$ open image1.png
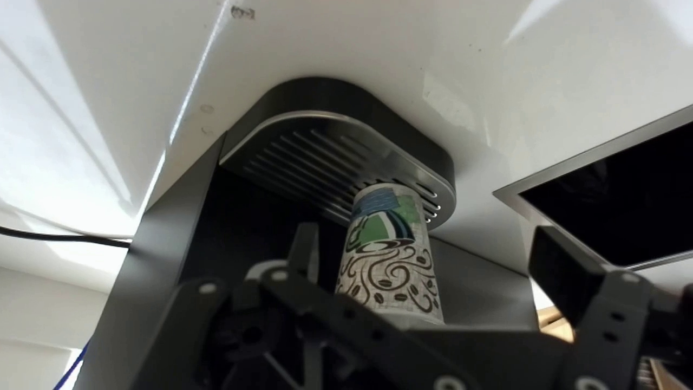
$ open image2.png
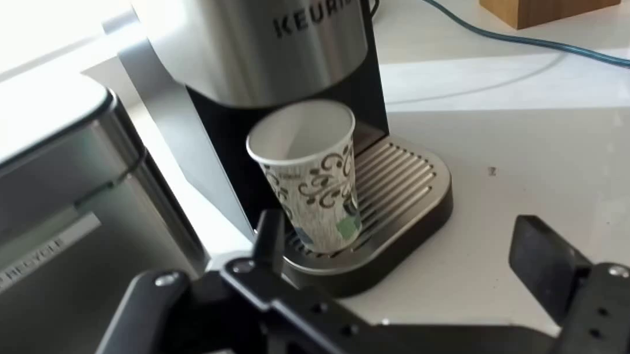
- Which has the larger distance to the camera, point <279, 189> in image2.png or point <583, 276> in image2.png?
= point <279, 189> in image2.png
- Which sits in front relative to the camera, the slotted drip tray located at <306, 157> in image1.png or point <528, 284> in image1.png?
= slotted drip tray located at <306, 157> in image1.png
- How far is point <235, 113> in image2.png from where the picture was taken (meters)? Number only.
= 0.370
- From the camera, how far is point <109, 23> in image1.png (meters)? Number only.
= 0.263
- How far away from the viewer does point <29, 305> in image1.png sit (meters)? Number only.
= 0.660
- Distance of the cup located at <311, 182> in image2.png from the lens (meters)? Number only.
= 0.331
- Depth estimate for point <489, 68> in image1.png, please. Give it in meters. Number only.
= 0.275
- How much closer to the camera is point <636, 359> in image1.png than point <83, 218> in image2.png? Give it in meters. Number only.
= 0.228
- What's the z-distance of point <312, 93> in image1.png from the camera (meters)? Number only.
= 0.278
